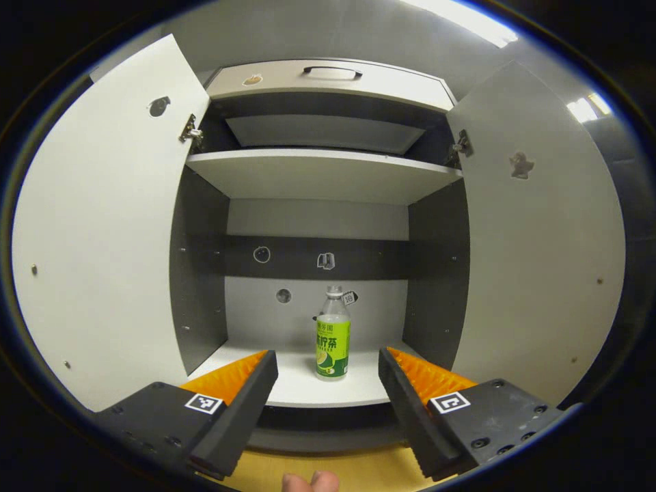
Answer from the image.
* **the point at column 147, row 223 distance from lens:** 8.1 inches
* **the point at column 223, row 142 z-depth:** 16.2 inches
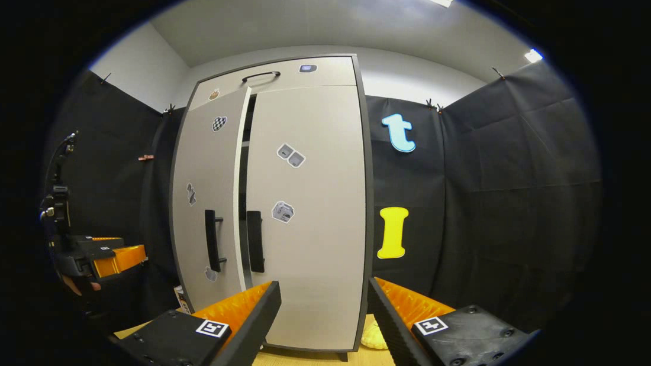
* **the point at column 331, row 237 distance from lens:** 14.0 inches
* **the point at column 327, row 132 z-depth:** 15.1 inches
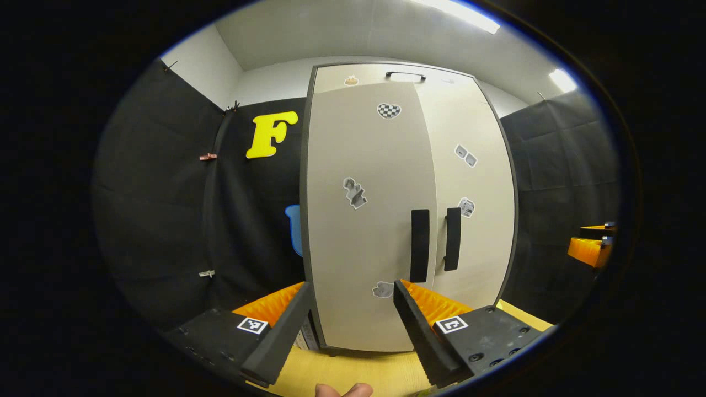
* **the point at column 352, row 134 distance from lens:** 12.9 inches
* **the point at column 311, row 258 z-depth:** 13.6 inches
